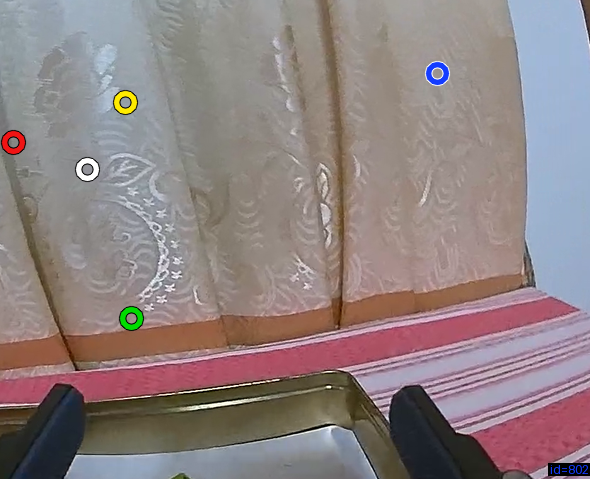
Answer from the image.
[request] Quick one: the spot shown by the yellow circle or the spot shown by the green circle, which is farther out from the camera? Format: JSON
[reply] {"estimate": "spot shown by the green circle"}
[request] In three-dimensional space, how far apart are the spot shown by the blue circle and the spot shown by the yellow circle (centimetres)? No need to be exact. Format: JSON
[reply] {"estimate_cm": 29}
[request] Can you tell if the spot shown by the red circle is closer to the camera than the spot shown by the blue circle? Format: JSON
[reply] {"estimate": true}
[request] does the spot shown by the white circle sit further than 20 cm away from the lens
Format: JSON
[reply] {"estimate": true}
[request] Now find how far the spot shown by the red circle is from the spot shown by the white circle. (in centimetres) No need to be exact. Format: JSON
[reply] {"estimate_cm": 8}
